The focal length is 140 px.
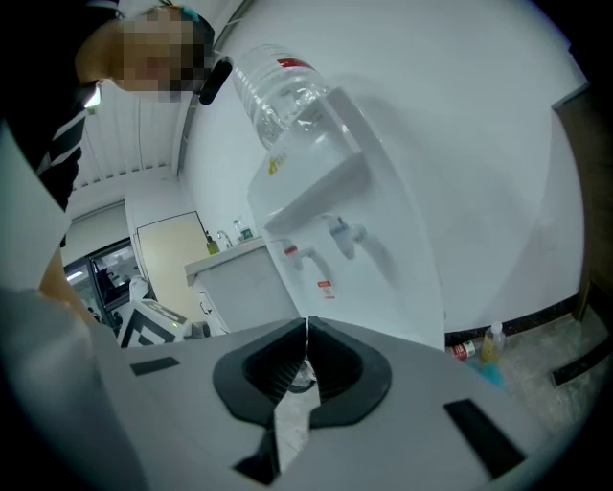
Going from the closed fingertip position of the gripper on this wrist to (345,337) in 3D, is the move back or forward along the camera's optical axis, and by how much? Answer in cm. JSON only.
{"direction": "back", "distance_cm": 3.3}

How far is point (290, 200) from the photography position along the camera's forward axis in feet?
0.759

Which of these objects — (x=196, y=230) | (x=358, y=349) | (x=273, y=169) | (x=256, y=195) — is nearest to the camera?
(x=358, y=349)

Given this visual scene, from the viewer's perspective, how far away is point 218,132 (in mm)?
893

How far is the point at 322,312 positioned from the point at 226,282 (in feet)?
1.695

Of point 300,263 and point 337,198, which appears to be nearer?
point 337,198

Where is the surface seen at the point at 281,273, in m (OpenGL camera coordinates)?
(-0.062, -0.066, -0.333)

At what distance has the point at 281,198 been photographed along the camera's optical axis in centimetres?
24.5

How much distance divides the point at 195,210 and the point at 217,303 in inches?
75.36

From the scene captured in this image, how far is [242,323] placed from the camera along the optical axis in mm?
622

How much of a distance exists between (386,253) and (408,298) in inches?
3.16

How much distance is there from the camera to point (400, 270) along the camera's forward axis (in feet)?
0.614

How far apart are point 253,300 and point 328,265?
589 mm

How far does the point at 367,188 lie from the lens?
0.180 m

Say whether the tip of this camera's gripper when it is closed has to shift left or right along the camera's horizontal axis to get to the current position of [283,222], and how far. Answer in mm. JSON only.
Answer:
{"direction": "left", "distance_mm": 41}

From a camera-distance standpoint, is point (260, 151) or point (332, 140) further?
point (260, 151)

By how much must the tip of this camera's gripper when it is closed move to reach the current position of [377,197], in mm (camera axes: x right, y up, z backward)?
(100, 117, -68)

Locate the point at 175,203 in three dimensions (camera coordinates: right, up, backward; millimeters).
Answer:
(-1950, 619, -1666)

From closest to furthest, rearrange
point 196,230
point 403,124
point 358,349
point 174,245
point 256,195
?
point 358,349, point 403,124, point 256,195, point 174,245, point 196,230

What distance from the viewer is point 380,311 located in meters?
0.228

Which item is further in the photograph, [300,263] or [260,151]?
[260,151]

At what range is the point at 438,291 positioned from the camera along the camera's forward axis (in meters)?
0.150

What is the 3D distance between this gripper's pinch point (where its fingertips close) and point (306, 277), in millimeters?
217

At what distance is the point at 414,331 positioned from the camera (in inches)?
7.47

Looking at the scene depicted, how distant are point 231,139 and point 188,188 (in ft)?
5.228

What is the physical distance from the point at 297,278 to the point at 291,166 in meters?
0.232

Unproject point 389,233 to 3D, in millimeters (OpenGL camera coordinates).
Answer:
(112, 17, -183)
